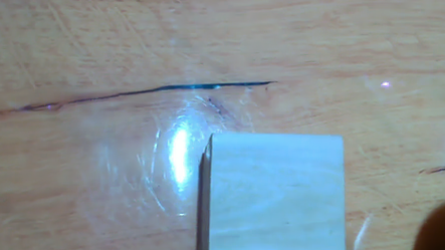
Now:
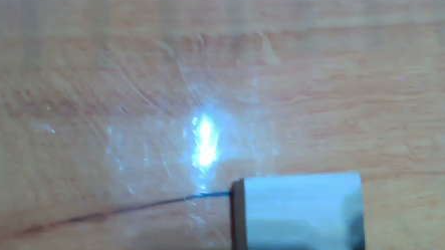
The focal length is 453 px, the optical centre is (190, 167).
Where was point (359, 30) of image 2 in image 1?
out of view
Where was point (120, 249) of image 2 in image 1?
[76, 141]
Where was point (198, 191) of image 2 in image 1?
[166, 83]
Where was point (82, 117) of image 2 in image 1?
[41, 0]
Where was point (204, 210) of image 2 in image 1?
[172, 103]
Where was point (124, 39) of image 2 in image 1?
out of view
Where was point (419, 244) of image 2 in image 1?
[404, 146]
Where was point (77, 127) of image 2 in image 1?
[35, 9]
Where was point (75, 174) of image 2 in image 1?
[30, 59]
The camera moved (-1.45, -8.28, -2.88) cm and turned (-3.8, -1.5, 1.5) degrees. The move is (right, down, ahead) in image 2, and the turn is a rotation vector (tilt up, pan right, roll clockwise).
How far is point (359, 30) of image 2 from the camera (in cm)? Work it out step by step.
Same point in image 1: out of view, so can't triangulate
Depth ≈ 30.2 cm
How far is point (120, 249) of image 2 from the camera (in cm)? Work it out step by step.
Same point in image 1: (76, 141)
Lens distortion: small
Corrected for the turn = (76, 141) rotated by (3.8, 1.5, -1.5) degrees = (87, 114)
Shift in y = 114 − 249 = -135 px
Pixels from centre = 114 − 167 = -53 px
Depth = (focal length × move down − pixels from centre × move ahead) / shift = (453 × (-8.28) − (-53) × (-2.88)) / (-135) = (-3750.84 − 152.64) / (-135) = -3903.48 / (-135) = 28.9 cm
